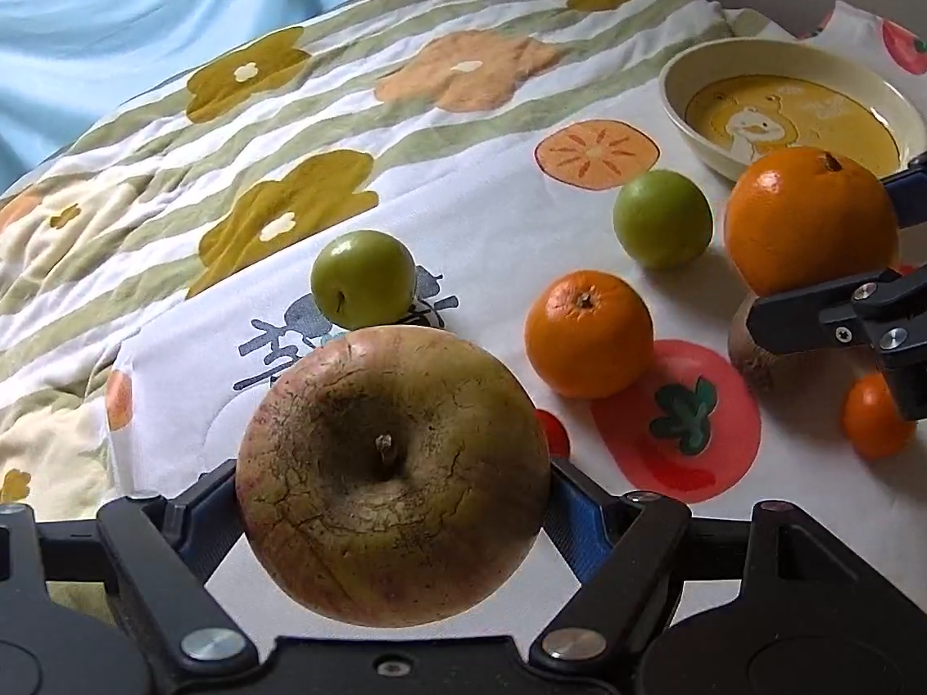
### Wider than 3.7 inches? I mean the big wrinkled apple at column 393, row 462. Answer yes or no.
no

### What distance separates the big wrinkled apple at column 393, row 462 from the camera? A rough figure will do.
Maybe 5 inches.

